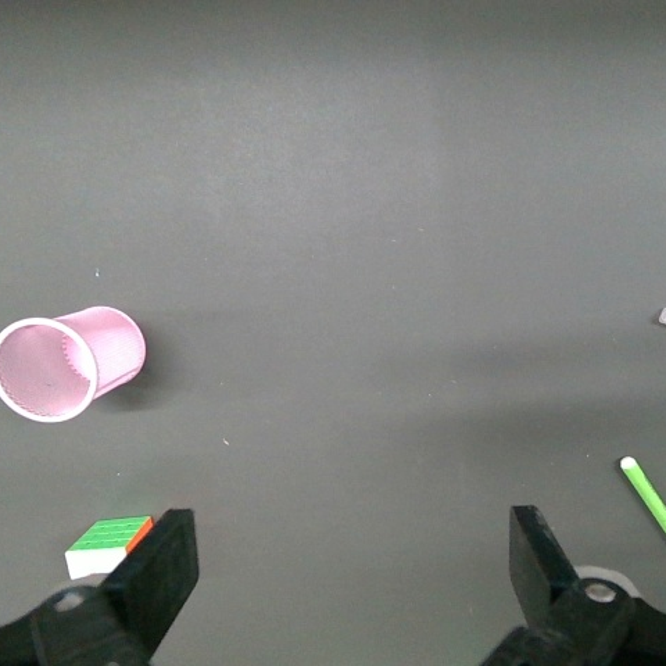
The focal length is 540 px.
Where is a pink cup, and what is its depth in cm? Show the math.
Location: (56, 364)
Opposite edges: (60, 317), (77, 414)
Size in pixels = √((77 − 60)² + (414 − 317)²) = 98 px
Real size ≈ 8.4 cm
Depth = focal length × real size ÷ size in pixels = 540 × 8.4 ÷ 98 = 46.3 cm
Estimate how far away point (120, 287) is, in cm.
52.5
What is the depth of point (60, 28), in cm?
47.7
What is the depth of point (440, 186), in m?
0.50
